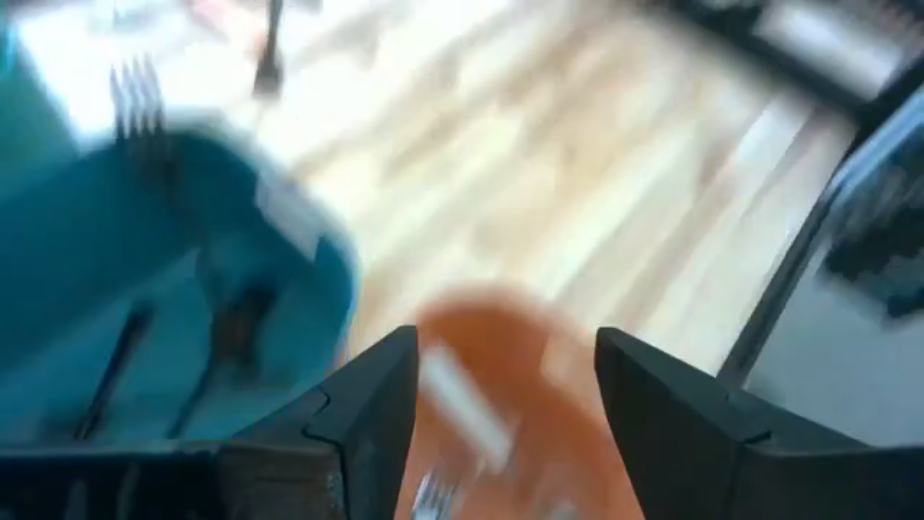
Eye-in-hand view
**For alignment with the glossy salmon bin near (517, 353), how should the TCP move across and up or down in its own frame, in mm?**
Right: 22 millimetres and down: 99 millimetres

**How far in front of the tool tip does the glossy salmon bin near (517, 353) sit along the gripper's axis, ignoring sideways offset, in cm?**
16 centimetres

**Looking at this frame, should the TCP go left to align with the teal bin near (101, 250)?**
Yes

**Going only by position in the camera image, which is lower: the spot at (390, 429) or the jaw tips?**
The spot at (390, 429)

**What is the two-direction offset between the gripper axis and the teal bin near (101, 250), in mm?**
Left: 250 millimetres and down: 40 millimetres

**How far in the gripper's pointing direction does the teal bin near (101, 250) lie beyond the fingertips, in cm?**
19 centimetres

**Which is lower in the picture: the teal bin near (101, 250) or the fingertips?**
The fingertips

